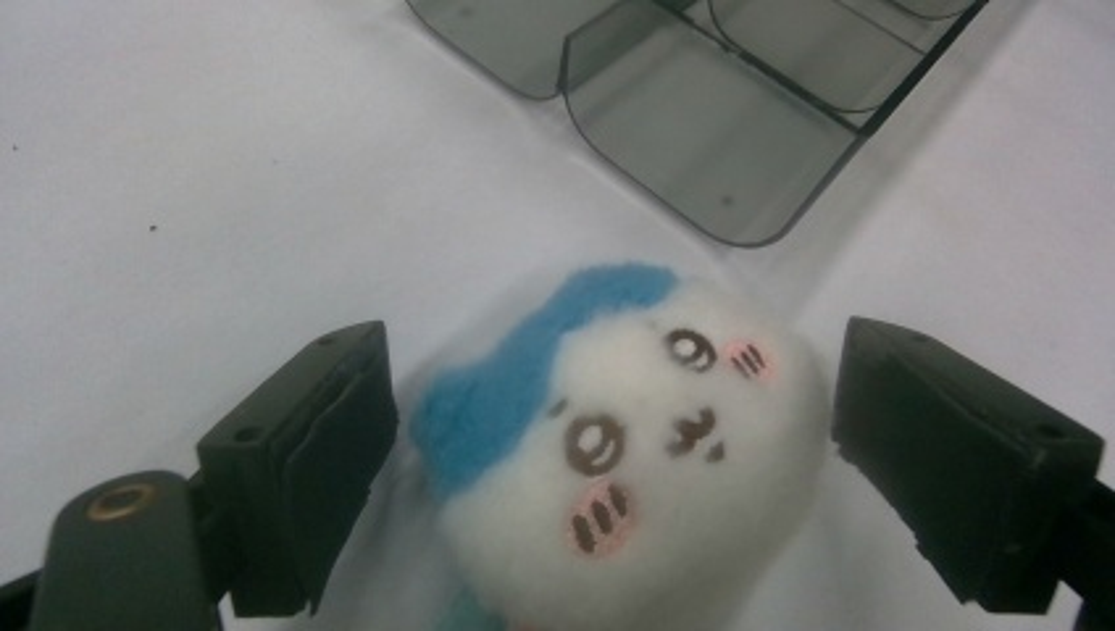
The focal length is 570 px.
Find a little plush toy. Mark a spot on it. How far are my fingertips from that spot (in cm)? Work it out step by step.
Where the fingertips would meet: pixel (606, 353), depth ≈ 11.4 cm
Little plush toy: pixel (619, 435), depth ≈ 8.2 cm
Forward = object depth − fingertip depth = 8.2 − 11.4 = -3.2 cm
Right of the fingertips ≈ -0.1 cm
Down from the fingertips ≈ 1.0 cm
Distance = √(forward² + right² + down²) = √((-3.2)² + (-0.1)² + 1.0²) = 3.4 cm
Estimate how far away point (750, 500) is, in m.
0.084
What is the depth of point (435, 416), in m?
0.082
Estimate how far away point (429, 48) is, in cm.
15.2
